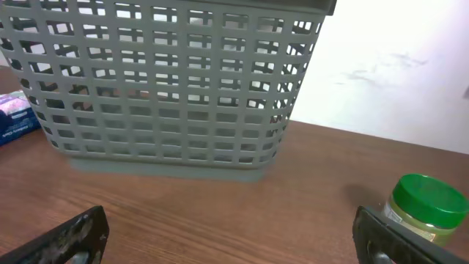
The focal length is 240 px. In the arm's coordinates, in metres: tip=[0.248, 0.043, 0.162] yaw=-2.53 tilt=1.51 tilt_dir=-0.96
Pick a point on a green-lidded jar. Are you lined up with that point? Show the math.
Green-lidded jar: pixel (427, 205)
Going straight down, the gripper lands: below the picture
Offset right in the picture ~ 0.223 m
Offset up in the picture ~ 0.125 m
Picture right, in the arm's axes = (cos(yaw), sin(yaw)) = (cos(-2.53), sin(-2.53)) = (-0.819, -0.574)
Picture up, in the arm's axes = (-sin(yaw), cos(yaw)) = (0.574, -0.819)
Move = offset right * picture right + offset up * picture up = 0.223 * (-0.819, -0.574) + 0.125 * (0.574, -0.819) = (-0.111, -0.230) m
New position = tip + move = (0.248, 0.043) + (-0.111, -0.230) = (0.137, -0.187) m
Length of the move = sqrt((-0.111)**2 + (-0.230)**2) = 0.255 m
Lined up (within 0.02 m)? 0.255 >= 0.02, so no
